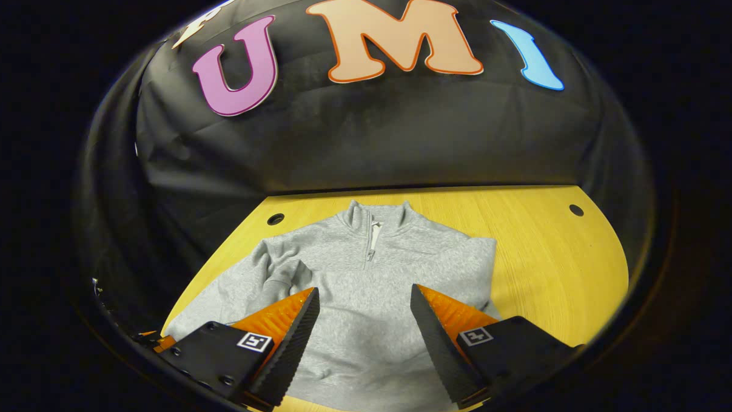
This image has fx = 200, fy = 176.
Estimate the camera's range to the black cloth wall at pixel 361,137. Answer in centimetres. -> approx. 43.1 cm
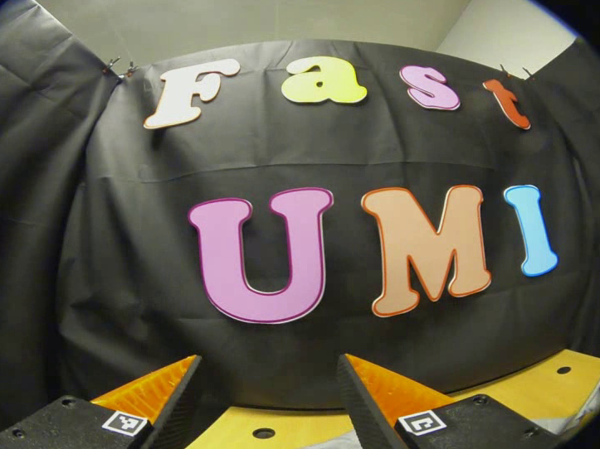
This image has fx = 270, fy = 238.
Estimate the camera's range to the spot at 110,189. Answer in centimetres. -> approx. 58.6 cm
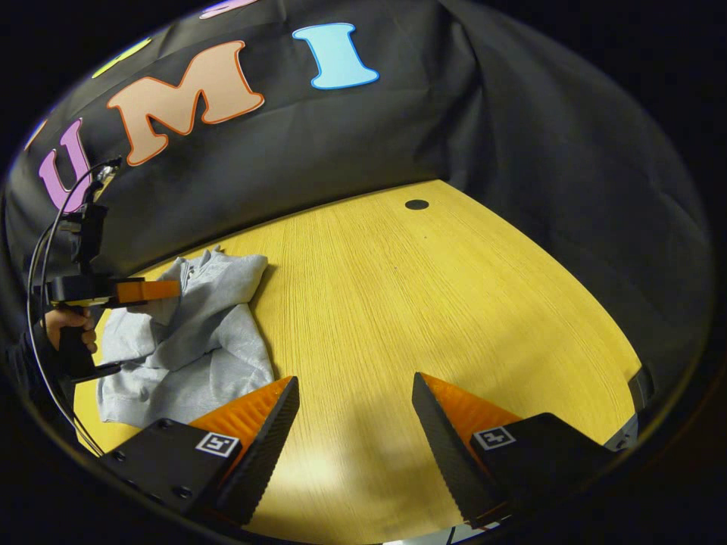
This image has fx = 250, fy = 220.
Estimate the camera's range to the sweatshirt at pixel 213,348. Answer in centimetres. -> approx. 27.9 cm
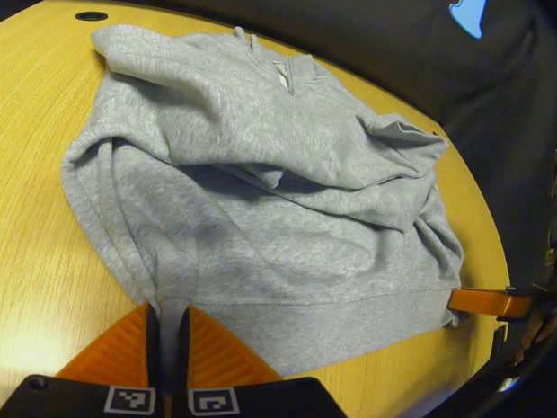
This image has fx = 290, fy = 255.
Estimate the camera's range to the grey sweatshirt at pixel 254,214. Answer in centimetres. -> approx. 19.9 cm
